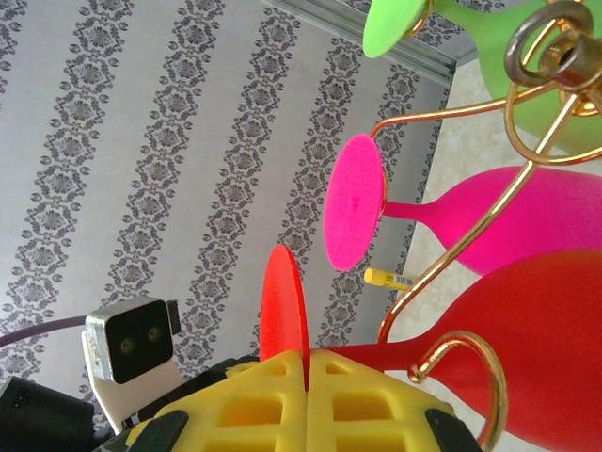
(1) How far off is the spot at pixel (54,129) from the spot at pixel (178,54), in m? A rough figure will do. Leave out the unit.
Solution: 0.23
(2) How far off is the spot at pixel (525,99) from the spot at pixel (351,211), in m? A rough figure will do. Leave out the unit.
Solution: 0.10
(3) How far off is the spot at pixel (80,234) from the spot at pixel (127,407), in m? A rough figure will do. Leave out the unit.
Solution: 0.47
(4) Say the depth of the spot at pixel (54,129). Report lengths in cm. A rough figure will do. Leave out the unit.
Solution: 57
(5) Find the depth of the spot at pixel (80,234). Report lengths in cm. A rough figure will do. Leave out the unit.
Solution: 60
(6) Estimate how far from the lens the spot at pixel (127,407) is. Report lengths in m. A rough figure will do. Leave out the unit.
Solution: 0.22
